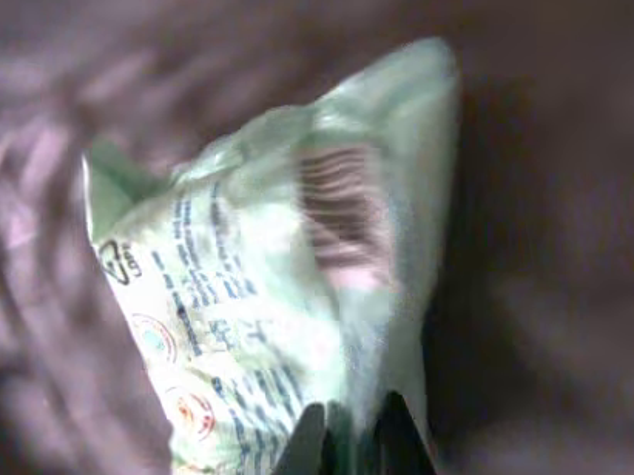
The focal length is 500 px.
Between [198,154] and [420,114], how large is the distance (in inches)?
2.13

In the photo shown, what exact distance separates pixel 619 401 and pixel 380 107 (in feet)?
0.272

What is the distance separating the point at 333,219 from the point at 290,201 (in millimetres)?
10

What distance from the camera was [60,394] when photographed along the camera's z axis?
15.3 centimetres

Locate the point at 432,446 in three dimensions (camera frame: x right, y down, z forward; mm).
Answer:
(28, 51, 119)

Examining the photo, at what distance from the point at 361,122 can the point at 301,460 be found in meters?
0.068

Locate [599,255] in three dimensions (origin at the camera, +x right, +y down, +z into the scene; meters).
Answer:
(0.059, 0.004, 0.102)

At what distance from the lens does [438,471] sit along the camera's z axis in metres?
0.120

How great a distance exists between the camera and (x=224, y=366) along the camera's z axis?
11.8 cm

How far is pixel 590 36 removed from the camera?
0.095 metres

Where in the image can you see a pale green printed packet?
(246, 284)

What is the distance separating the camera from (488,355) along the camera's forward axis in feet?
0.367

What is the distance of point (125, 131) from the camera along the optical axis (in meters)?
0.129

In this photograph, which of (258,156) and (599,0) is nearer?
(599,0)

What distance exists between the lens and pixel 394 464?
71 millimetres

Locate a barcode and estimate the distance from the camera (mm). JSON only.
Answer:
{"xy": [343, 215], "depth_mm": 109}

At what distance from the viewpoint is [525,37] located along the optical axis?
9.9 centimetres
